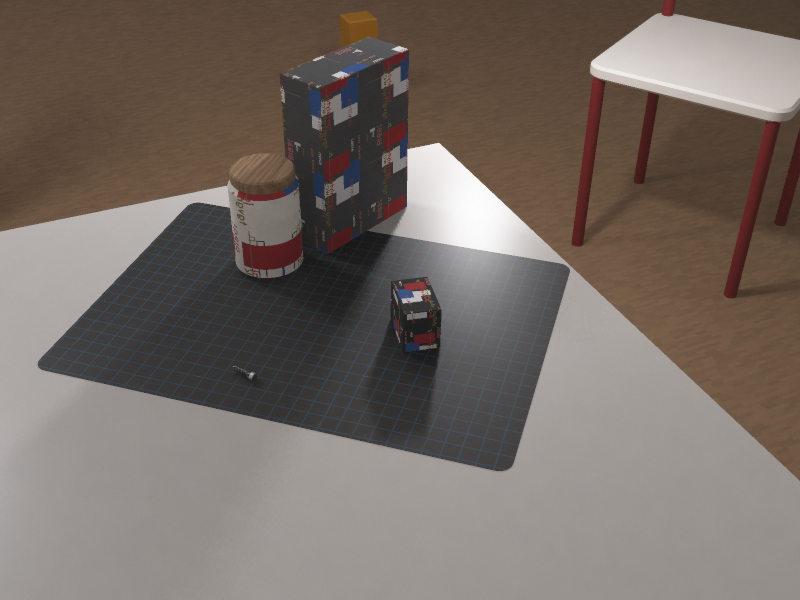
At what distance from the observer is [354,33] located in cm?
287.6

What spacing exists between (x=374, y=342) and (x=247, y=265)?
0.191 m

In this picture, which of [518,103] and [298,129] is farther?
[518,103]

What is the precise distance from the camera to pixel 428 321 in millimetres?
1009

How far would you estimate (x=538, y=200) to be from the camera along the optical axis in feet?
8.362

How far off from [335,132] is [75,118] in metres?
2.068

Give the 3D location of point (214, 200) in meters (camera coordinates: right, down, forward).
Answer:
(-0.244, -0.131, 1.284)

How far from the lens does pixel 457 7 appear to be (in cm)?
374.9

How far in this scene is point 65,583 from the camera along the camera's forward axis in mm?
784

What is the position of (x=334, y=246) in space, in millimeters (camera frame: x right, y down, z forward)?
(-79, -65, 1183)

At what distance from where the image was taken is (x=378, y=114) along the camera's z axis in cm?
114.9

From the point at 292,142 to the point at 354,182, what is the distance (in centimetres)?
9.0

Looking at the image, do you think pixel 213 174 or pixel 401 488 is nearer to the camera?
pixel 401 488

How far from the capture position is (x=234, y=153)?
2751mm

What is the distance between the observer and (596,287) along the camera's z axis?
2228 mm

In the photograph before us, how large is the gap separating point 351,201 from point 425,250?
0.108 meters

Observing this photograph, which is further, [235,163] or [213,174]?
[213,174]
